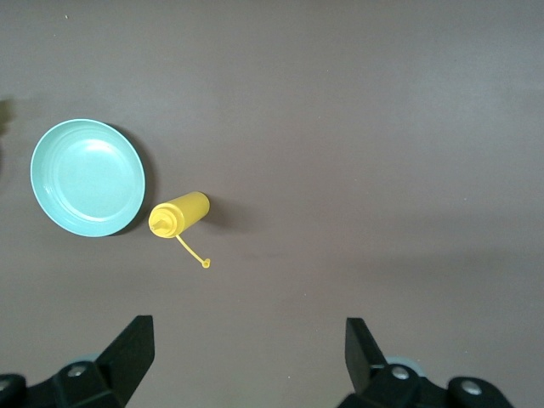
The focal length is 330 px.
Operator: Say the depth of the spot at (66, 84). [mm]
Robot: 549 mm
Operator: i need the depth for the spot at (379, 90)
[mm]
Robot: 521 mm
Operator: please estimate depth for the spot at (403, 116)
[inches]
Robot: 20.7 in
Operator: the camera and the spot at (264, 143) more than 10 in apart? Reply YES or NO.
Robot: YES
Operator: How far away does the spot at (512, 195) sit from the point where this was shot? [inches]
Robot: 21.2 in
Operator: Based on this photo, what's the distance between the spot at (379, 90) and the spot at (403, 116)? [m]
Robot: 0.056 m
